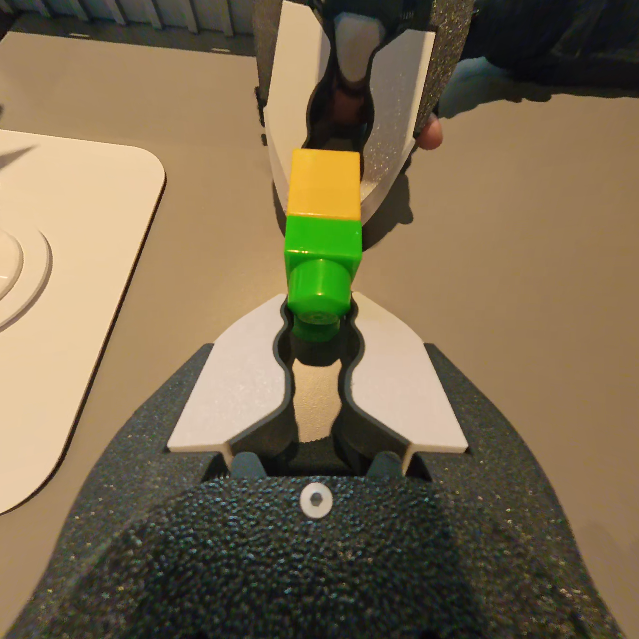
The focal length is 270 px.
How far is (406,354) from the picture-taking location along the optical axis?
88 millimetres

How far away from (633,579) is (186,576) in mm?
211

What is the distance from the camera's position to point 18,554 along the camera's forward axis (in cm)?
11.7

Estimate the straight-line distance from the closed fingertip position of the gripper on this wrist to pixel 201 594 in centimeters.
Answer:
11.7

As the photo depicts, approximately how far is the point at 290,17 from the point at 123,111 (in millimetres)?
166

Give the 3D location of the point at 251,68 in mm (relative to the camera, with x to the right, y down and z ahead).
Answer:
(-60, -222, 237)

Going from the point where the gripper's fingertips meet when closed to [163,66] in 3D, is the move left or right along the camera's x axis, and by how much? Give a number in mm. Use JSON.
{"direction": "left", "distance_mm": 133}

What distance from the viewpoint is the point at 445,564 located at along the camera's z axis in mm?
42

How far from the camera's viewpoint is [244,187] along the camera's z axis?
19.3 cm

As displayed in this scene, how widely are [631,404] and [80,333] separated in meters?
0.32

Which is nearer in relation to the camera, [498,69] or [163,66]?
[163,66]

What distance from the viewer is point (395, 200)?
19.8 cm

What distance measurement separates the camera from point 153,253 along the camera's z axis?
17.1 cm

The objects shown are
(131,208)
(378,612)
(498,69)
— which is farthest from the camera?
(498,69)

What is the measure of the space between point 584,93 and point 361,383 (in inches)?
14.96

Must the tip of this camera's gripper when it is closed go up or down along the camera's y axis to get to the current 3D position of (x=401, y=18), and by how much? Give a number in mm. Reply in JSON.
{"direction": "up", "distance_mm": 128}

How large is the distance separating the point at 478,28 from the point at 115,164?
0.947ft

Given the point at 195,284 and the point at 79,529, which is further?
the point at 195,284

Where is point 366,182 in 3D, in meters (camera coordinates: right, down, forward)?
(0.025, -0.073, 0.143)

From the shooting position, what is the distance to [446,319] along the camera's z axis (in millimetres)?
168

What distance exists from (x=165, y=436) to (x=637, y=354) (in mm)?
258

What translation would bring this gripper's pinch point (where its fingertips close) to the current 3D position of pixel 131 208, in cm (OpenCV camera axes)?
(-12.4, -6.2, 3.5)

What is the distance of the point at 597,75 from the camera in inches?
9.84

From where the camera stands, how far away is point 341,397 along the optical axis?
0.15 meters

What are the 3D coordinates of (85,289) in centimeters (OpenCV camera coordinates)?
(-13.7, -1.7, 15.7)

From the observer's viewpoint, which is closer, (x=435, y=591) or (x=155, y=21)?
(x=435, y=591)

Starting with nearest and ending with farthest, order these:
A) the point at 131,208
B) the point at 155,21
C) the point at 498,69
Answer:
the point at 131,208
the point at 155,21
the point at 498,69
